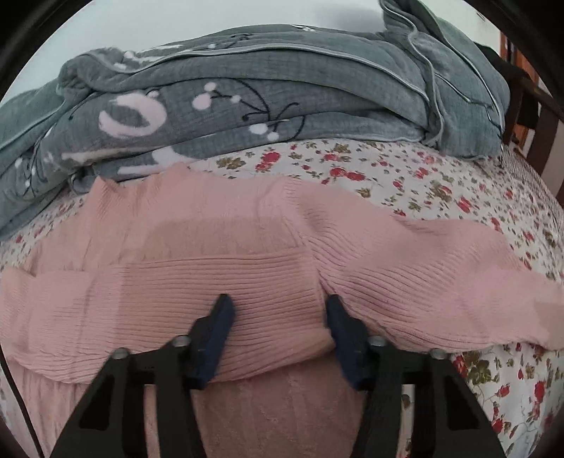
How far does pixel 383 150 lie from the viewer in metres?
0.254

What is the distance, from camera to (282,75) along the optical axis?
201 mm

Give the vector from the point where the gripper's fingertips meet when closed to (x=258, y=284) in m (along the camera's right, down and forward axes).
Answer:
(-0.011, -0.012, -0.007)

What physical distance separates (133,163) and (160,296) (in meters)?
0.204

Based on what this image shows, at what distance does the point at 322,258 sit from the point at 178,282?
0.091 metres

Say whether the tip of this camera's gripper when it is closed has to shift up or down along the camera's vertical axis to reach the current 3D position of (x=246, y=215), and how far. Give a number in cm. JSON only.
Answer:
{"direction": "up", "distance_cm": 5.7}

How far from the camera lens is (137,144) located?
20.7 centimetres

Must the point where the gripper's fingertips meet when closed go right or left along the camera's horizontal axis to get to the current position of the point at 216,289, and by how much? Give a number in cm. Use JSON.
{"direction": "left", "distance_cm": 3.6}

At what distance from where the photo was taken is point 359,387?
62 millimetres

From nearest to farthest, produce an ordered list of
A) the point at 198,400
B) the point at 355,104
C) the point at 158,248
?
the point at 198,400
the point at 158,248
the point at 355,104

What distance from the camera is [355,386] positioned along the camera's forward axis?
0.063 meters

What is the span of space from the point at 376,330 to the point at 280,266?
0.067m

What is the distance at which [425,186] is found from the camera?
207mm

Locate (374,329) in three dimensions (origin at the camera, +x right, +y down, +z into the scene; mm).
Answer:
(50, 44, 99)

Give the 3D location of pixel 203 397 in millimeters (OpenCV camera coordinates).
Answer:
(-36, 74, 81)

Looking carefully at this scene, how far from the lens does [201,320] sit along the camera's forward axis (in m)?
0.091

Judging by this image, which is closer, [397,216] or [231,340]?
[231,340]

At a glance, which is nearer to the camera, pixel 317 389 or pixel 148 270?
pixel 317 389

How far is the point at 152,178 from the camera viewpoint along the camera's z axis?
205 mm

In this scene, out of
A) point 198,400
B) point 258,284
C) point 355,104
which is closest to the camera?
point 198,400

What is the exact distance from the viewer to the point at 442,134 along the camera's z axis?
0.257 m

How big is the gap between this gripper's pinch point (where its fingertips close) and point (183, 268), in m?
0.065

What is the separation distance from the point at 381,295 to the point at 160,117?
280 millimetres

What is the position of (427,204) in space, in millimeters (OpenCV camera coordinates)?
(153, -42, 182)

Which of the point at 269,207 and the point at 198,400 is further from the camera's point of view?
the point at 269,207

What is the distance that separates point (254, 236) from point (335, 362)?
0.097 m

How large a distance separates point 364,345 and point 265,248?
0.087 m
